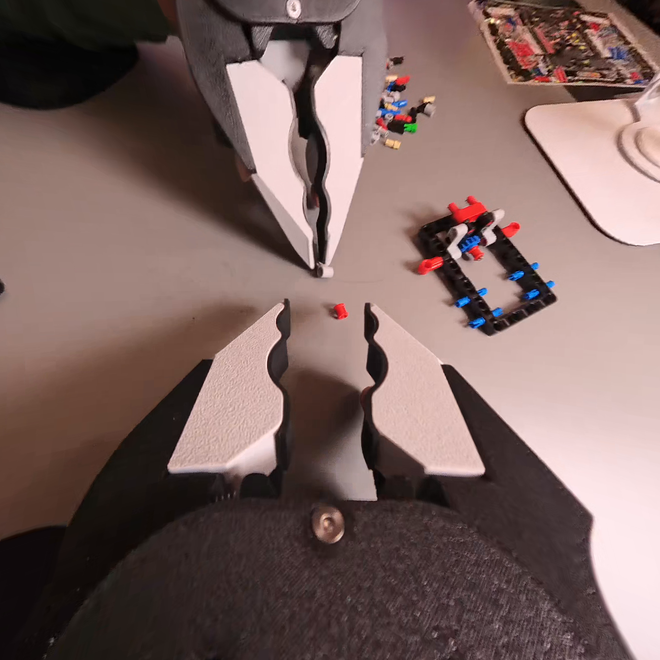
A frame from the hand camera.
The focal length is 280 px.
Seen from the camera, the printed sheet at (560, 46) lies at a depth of 324 millimeters.
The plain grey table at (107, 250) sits 181 millimeters from the camera.
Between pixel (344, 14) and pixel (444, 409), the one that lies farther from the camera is pixel (344, 14).
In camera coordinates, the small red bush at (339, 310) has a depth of 170 millimeters.
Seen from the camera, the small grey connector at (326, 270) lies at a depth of 177 millimeters.
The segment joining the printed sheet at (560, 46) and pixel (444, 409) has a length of 493 millimeters.
